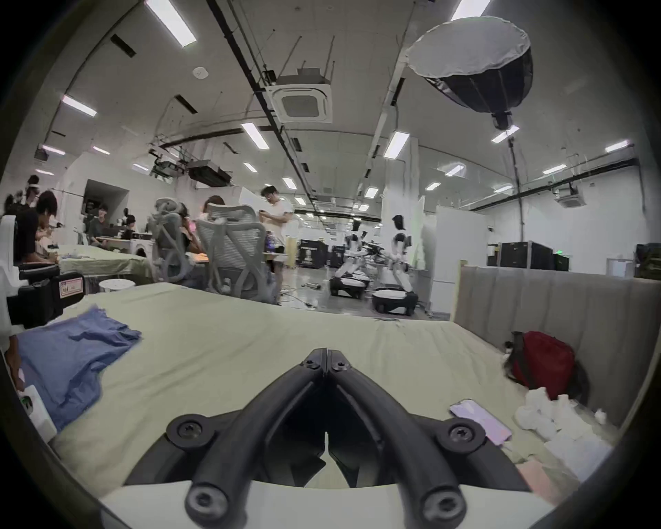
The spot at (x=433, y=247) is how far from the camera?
approximately 2.90 m
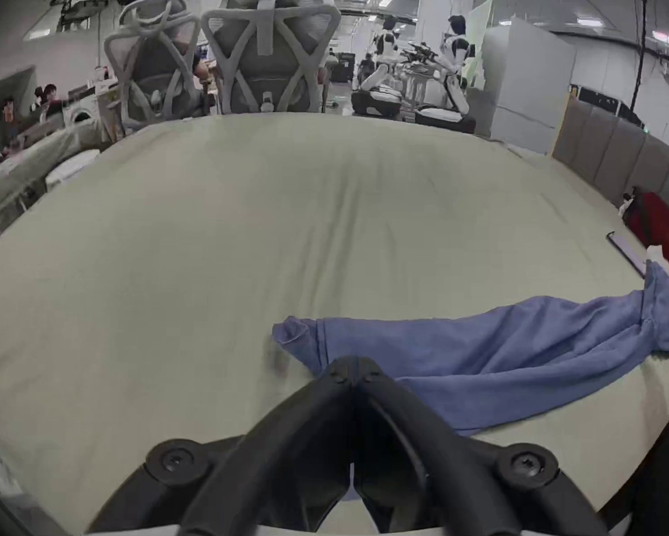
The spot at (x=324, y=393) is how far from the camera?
approximately 0.08 m
